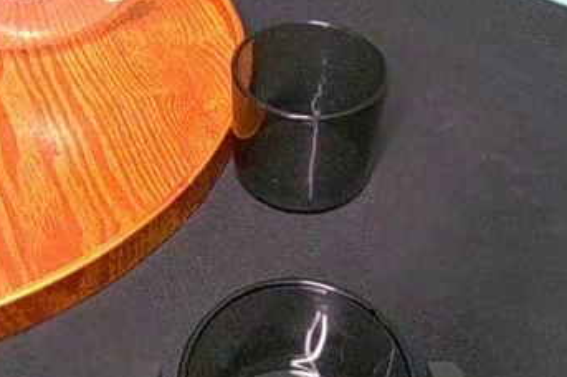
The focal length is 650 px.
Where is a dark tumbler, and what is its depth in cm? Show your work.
Position in the image: (306, 78)
Edges: (309, 23), (309, 210)
Span in the image = 210 − 23 = 187 px
True span ≈ 8.6 cm
Distance from the camera = focal length × true span ÷ span in the image = 650 × 8.6 ÷ 187 = 29.9 cm
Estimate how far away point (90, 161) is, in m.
0.307
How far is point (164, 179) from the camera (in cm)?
29.8
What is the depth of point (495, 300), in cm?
26.2
